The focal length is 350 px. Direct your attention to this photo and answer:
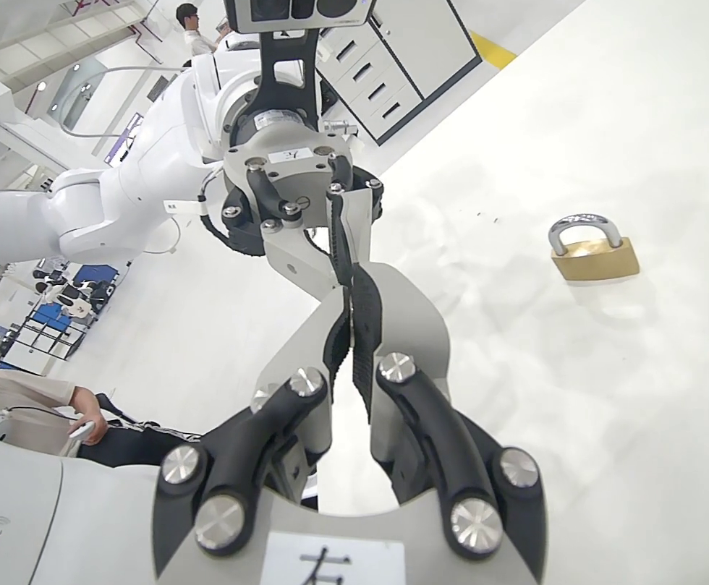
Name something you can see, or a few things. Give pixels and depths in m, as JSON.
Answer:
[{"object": "brass padlock", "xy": [593, 253], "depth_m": 0.215}]

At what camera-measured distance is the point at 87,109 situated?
15.384 feet

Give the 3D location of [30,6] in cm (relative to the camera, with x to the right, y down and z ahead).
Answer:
(-420.5, -371.2, 372.1)

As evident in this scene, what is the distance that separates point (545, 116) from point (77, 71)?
22.332ft

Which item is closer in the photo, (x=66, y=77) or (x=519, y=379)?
(x=519, y=379)

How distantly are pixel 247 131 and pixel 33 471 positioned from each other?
40.5 cm

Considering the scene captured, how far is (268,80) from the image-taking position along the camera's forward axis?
205 millimetres

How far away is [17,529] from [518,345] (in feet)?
1.521

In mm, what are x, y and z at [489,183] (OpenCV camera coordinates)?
(140, -112, 352)

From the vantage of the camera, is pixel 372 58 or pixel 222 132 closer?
pixel 222 132

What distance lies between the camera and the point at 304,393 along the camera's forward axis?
8.0 centimetres

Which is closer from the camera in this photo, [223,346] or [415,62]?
[415,62]

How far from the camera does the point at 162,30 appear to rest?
16.062 ft

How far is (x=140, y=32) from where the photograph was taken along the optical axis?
484.1 centimetres

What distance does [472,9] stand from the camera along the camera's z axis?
2423 millimetres

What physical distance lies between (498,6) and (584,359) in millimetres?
2883

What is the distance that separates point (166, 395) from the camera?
253.5cm

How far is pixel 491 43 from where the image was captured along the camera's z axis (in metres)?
2.023
